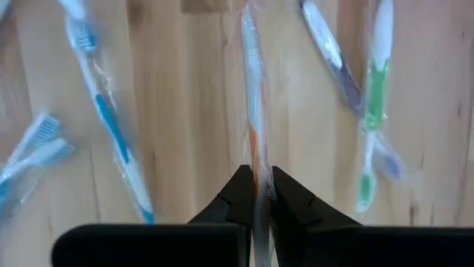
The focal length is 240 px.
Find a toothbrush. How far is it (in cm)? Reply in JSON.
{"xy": [81, 35], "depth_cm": 19.5}
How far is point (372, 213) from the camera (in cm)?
23.3
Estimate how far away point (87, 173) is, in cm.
21.3
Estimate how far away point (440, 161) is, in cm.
22.9
